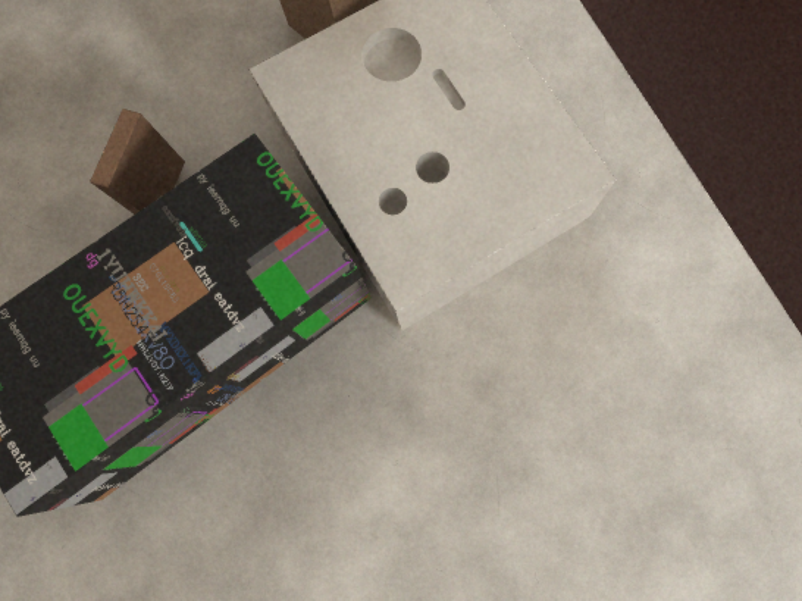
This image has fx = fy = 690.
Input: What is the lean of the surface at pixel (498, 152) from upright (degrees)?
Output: around 90°
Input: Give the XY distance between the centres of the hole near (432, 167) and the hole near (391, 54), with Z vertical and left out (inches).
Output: around 3 inches
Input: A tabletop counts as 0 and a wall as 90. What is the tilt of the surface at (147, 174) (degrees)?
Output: around 90°
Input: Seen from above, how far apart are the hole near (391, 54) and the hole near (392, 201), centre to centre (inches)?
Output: around 4 inches
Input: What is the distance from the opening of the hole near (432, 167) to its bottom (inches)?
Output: around 1 inch
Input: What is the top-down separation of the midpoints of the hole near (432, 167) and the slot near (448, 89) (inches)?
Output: around 2 inches
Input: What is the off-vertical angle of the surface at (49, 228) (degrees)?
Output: around 90°
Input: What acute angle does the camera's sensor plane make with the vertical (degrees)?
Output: around 79°
